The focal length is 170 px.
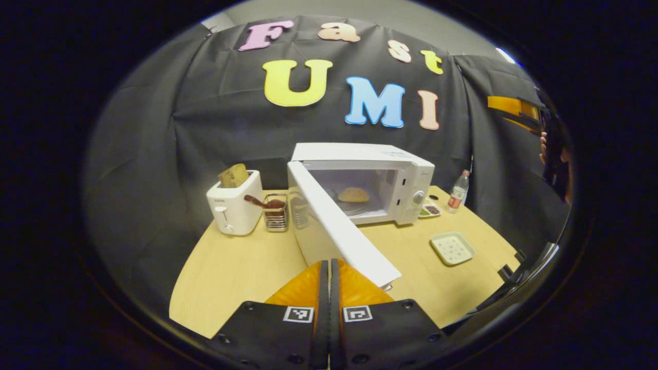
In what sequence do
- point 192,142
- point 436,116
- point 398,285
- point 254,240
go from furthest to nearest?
point 436,116, point 192,142, point 254,240, point 398,285

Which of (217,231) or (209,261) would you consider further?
(217,231)

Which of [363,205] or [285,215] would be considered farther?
[363,205]

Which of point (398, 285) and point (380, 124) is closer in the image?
point (398, 285)

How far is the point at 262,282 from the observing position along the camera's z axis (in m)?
0.325

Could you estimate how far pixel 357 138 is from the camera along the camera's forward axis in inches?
32.70

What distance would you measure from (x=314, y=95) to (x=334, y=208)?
71.5 centimetres

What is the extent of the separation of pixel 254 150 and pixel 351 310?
776 millimetres

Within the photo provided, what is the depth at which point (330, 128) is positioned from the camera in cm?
76.5

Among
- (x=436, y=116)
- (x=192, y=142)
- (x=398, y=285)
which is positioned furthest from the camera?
(x=436, y=116)

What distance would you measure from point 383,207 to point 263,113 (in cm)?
69.3

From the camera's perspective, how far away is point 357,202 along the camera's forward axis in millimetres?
614

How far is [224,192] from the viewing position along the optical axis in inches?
16.32

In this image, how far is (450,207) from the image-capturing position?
24.05 inches

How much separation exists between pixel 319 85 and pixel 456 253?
988 mm

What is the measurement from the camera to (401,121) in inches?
31.72

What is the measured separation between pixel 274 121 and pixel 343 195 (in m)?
0.489

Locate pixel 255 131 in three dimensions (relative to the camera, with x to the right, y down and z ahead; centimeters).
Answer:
(-33.3, -29.8, 66.0)

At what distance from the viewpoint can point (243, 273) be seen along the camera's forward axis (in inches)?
13.47

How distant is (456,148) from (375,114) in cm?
68.2

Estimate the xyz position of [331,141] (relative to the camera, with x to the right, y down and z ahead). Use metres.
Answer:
(0.017, -0.274, 0.805)

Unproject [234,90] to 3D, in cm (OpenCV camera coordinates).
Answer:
(-43.8, -52.1, 54.0)

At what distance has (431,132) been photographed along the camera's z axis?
2.811 ft
